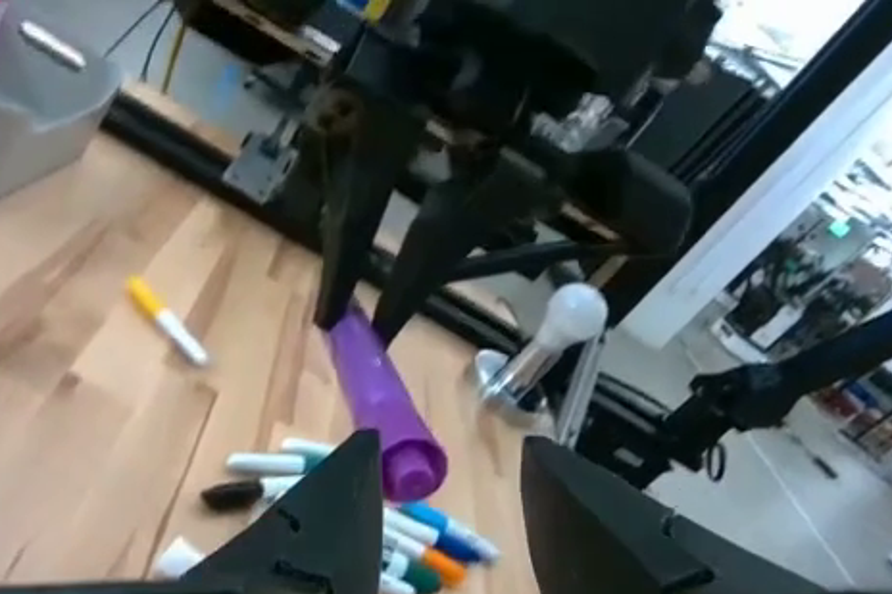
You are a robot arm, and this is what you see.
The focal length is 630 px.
Operator: If the orange-capped white marker at pixel (148,300) were stacked directly on top of the purple marker at pixel (379,396), which way would the orange-capped white marker at pixel (148,300) have to shift sideways in the image: right or left?
Robot: right
Operator: If the camera's view of one object were obstructed by the other after lining them up, which would be doing the obstructing, the purple marker at pixel (379,396) or the blue cap at pixel (450,544)?
Robot: the purple marker
Operator: In the camera's image, would moving the orange-capped white marker at pixel (148,300) straight to the left head it toward the purple marker at pixel (379,396)?
Robot: no
Operator: A robot must accept the correct claim about distance to the camera. Which does it accept: the purple marker at pixel (379,396) is nearer or the orange-capped white marker at pixel (148,300) is nearer?
Robot: the purple marker is nearer
